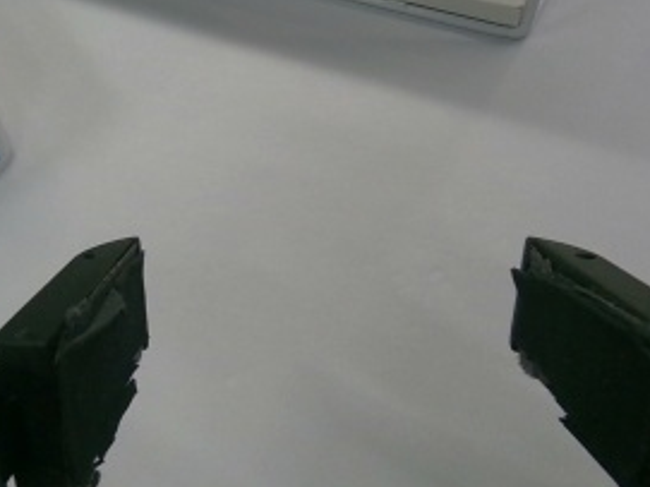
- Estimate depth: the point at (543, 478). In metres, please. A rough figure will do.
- Depth: 0.15 m.
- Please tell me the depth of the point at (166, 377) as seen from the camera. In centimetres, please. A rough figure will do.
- 17 cm, roughly.
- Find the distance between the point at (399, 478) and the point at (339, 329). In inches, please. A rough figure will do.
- About 2 in, straight-line.
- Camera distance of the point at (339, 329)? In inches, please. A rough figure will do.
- That's 7 in.
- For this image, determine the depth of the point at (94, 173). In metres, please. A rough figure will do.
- About 0.21 m from the camera.
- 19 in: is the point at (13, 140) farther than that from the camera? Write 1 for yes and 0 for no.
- 0
